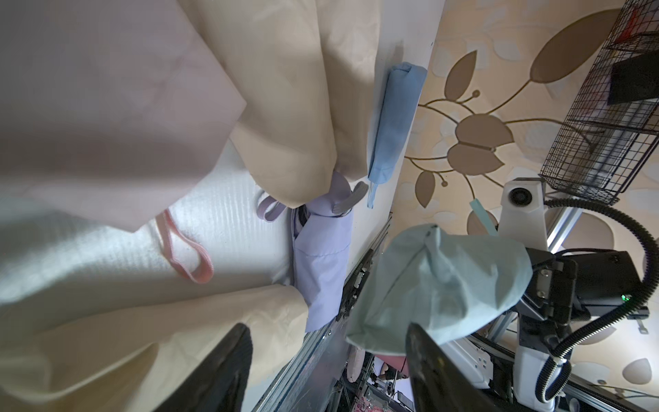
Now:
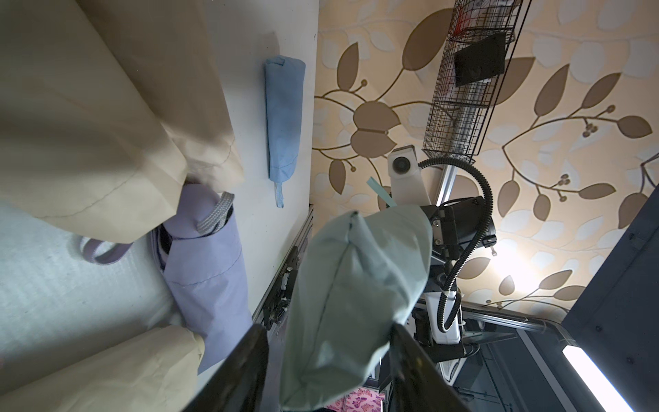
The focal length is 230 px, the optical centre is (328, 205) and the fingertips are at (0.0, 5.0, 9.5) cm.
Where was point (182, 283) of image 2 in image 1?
[307, 253]
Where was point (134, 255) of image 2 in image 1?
[280, 219]
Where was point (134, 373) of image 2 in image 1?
[275, 312]
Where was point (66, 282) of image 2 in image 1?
[245, 228]
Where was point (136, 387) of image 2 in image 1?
[275, 324]
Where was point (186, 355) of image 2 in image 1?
[301, 314]
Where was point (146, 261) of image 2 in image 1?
[283, 227]
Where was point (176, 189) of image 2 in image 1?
[331, 172]
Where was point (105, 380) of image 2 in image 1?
[261, 310]
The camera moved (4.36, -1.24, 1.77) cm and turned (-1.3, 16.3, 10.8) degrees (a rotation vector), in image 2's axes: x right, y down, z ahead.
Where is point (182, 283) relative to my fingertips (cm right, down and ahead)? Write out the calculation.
Same point in image 1: (307, 253)
Lens distortion: small
With the camera's turn undone = (307, 253) rotated by (1.3, -16.3, -10.8) degrees = (248, 260)
Disparity in x = 248 - 182 = 66 px
Pixels from centre = 248 - 328 = -80 px
Depth = (focal length * move right - pixels from centre * move ahead) / disparity = (230 * 4.36 - (-80) * 1.77) / 66 = (1002.8 - (-141.6)) / 66 = 1144.4 / 66 = 17.3 cm
Right of the camera ~ -11.1 cm
Down from the camera ~ 5.5 cm
Offset = (right, down, depth) - fingertips = (-11.1, 5.5, 17.3) - (0.0, 5.0, 9.5) = (-11.1, 0.5, 7.8) cm
Between the fingers? no
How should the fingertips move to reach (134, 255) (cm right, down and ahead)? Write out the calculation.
Same point in image 1: (280, 219)
Lens distortion: small
With the camera's turn undone = (280, 219) rotated by (1.3, -16.3, -10.8) degrees = (209, 231)
Disparity in x = 209 - 134 = 75 px
Pixels from centre = 209 - 328 = -119 px
Depth = (focal length * move right - pixels from centre * move ahead) / disparity = (230 * 4.36 - (-119) * 1.77) / 75 = (1002.8 - (-210.63)) / 75 = 1213.43 / 75 = 16.2 cm
Right of the camera ~ -13.8 cm
Down from the camera ~ 3.3 cm
Offset = (right, down, depth) - fingertips = (-13.8, 3.3, 16.2) - (0.0, 5.0, 9.5) = (-13.8, -1.7, 6.7) cm
Between the fingers? no
